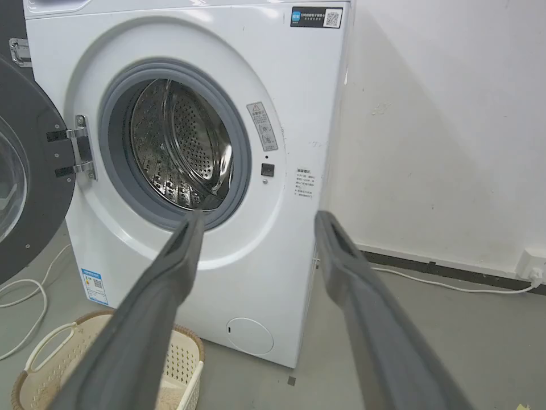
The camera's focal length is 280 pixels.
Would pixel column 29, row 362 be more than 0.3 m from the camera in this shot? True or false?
true
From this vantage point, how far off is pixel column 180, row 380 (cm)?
57.2 cm
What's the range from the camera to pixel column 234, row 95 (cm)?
44.7 cm
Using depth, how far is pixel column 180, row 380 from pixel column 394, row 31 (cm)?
102.0 cm
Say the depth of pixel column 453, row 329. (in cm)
80.9 cm
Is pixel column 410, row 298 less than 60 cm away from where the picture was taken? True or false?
false
